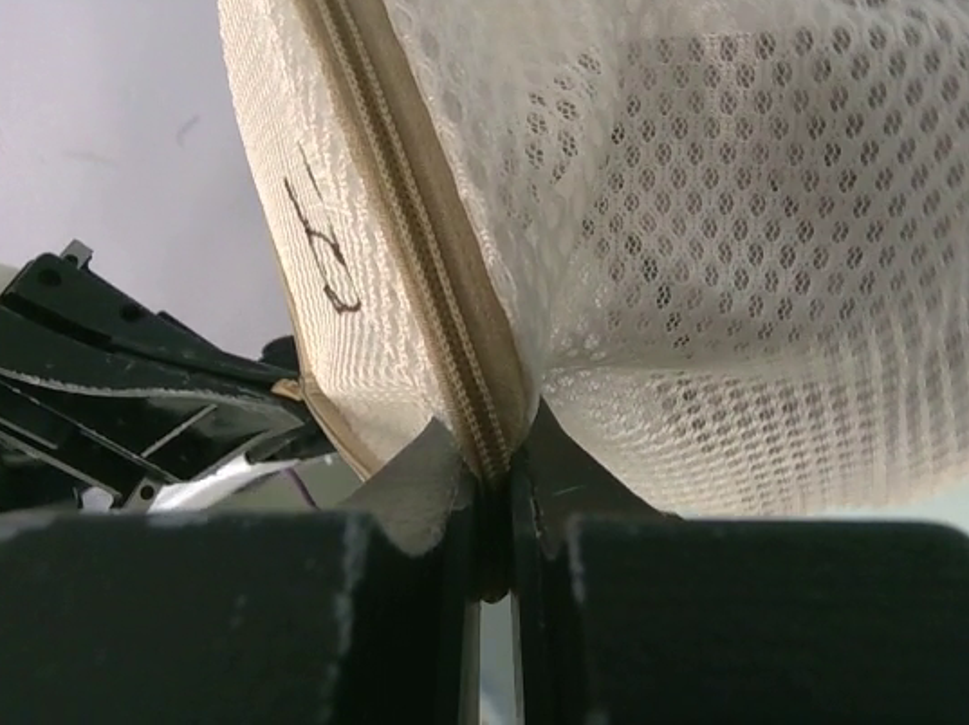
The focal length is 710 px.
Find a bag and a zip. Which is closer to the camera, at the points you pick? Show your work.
Bag: pixel (731, 220), depth ≈ 13.8 cm
Zip: pixel (392, 204), depth ≈ 9.5 cm
Depths: 9.5 < 13.8
Closer: zip
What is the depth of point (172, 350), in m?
0.28
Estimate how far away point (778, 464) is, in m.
0.16
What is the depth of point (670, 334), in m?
0.14
